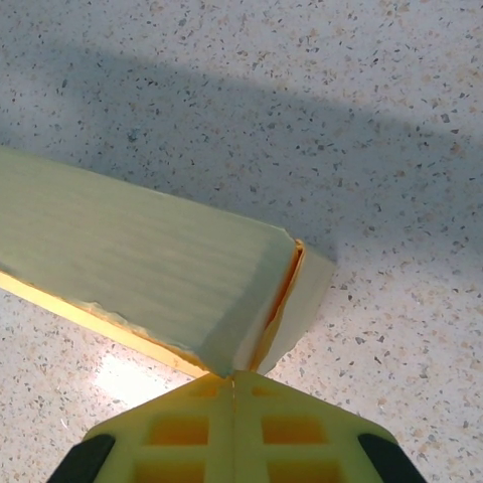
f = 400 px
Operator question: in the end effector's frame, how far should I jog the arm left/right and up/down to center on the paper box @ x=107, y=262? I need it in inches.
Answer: Left by 1.3 inches and up by 0.9 inches.
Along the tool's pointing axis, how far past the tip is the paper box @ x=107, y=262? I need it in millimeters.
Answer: 21 millimeters.
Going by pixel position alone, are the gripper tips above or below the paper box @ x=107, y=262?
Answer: Below.
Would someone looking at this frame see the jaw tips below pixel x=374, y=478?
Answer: No.
